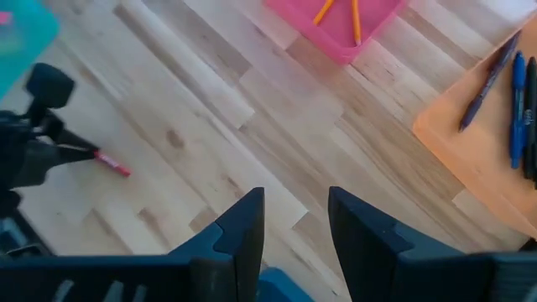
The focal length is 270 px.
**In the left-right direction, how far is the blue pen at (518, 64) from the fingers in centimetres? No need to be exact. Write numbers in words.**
right twenty-eight centimetres

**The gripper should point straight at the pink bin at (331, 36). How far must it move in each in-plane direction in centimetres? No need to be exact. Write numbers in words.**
right seven centimetres, up seven centimetres

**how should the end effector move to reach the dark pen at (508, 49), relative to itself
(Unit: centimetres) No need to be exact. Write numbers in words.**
right twenty-seven centimetres, up six centimetres, forward twenty-six centimetres

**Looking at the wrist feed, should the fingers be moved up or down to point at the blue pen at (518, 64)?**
up

